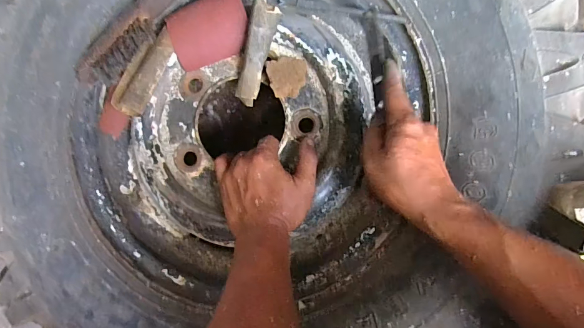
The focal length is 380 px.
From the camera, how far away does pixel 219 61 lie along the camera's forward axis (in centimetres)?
48.4

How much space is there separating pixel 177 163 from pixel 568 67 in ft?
1.464

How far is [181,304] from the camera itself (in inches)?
17.59

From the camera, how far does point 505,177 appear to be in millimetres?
391

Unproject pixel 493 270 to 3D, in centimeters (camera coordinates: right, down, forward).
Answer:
(15.4, 8.2, 30.1)

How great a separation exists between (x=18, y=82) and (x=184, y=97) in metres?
0.205

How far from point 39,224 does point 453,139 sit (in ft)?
1.618

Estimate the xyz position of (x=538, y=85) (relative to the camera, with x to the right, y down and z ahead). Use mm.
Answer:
(245, -78, 393)

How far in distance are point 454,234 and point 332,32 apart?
0.955 ft

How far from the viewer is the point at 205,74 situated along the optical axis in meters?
0.487

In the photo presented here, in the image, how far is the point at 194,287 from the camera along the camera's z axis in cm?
46.1

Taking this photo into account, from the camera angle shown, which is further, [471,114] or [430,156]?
[471,114]

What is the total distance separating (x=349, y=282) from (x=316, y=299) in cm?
4.2

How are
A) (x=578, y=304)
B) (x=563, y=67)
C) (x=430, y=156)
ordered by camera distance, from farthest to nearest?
(x=563, y=67), (x=430, y=156), (x=578, y=304)

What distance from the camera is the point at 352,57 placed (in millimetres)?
489

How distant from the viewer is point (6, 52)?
1.521 ft

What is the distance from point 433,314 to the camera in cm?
39.3

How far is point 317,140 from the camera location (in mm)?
469

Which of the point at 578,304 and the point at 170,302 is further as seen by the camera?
the point at 170,302

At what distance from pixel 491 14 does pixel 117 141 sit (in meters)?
0.470

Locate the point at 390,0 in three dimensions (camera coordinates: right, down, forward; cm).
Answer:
(11.0, -18.4, 43.6)

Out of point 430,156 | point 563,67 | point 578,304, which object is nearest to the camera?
point 578,304

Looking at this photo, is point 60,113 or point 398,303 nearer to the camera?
point 398,303
